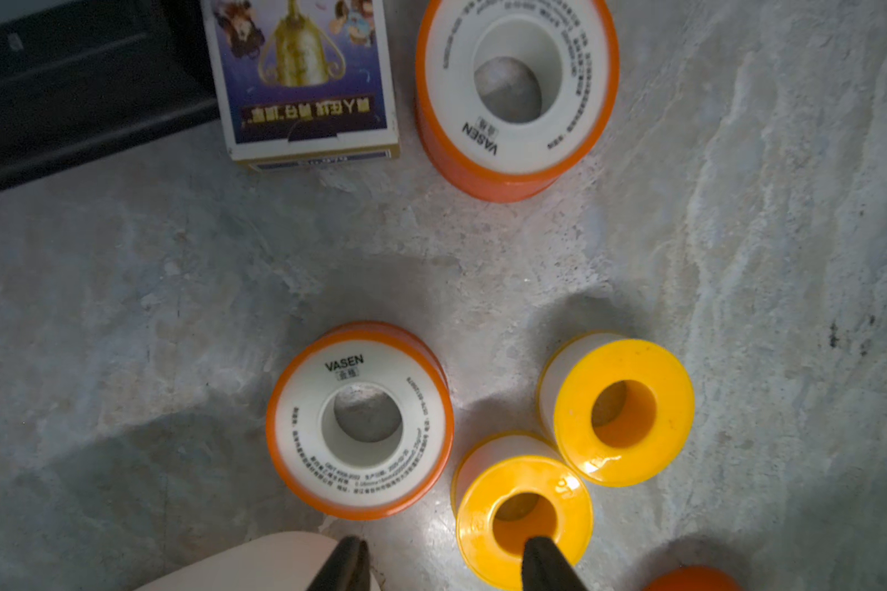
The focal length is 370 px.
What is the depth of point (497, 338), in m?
0.169
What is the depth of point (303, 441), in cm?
14.6
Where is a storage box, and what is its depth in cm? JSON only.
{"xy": [298, 54], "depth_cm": 13.1}
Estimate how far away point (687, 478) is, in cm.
18.2
